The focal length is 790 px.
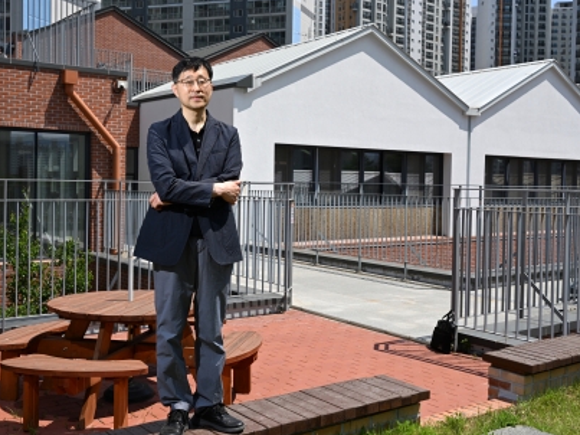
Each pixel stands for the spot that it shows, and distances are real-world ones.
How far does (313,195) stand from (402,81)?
16.6 feet

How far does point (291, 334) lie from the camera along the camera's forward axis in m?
8.66

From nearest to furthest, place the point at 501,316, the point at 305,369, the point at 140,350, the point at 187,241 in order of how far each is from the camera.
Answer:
the point at 187,241
the point at 140,350
the point at 305,369
the point at 501,316

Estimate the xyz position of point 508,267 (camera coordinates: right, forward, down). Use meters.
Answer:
(2.11, 7.57, 0.48)

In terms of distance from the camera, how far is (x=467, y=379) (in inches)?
264

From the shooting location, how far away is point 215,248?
3.79m

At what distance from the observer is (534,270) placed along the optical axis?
7.61 metres

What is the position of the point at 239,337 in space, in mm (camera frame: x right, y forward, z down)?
(-359, 5620, 856)

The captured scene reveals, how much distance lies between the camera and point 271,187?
57.9 feet

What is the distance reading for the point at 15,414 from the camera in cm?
540

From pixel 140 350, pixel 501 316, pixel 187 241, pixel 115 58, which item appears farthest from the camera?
pixel 115 58

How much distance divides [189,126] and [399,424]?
2.17 m

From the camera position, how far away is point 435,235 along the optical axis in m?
16.8

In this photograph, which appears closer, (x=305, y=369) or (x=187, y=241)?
(x=187, y=241)

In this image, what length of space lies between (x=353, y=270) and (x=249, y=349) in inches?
390

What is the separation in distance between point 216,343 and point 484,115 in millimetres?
19344

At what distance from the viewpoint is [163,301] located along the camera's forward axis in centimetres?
382

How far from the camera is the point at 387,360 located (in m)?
7.44

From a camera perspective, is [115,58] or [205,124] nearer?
[205,124]

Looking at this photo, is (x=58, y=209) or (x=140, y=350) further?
(x=58, y=209)

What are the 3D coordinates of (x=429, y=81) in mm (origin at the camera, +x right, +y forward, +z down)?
(3603, 20258, -3510)

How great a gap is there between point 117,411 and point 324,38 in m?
15.9

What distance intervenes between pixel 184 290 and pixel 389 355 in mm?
4277
